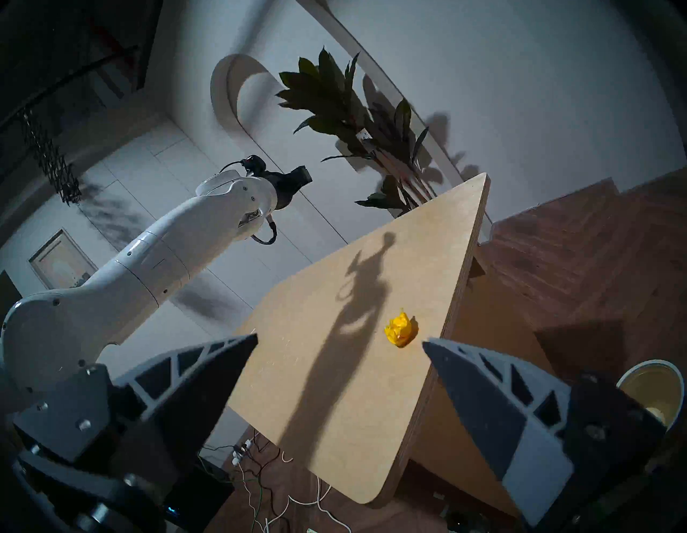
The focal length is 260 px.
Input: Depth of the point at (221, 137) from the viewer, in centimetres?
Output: roughly 221.0 cm
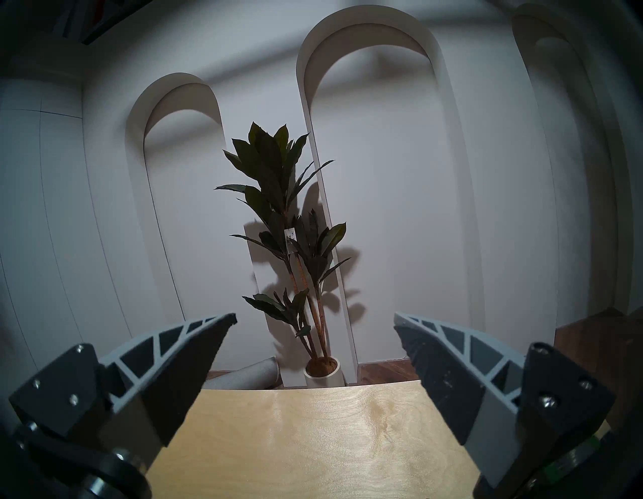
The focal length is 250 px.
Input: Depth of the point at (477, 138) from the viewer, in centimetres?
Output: roughly 115.4 cm
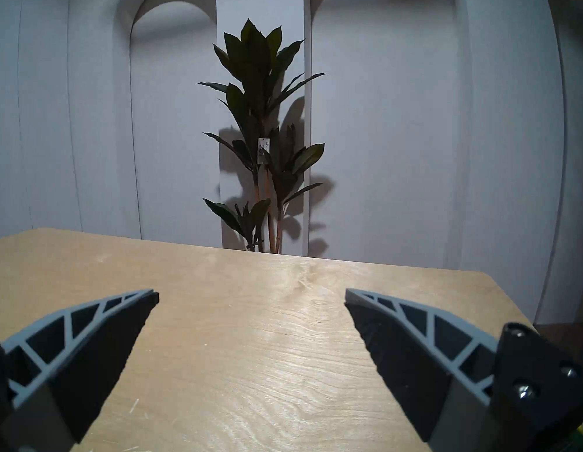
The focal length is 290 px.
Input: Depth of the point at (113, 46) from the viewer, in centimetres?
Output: roughly 156.8 cm
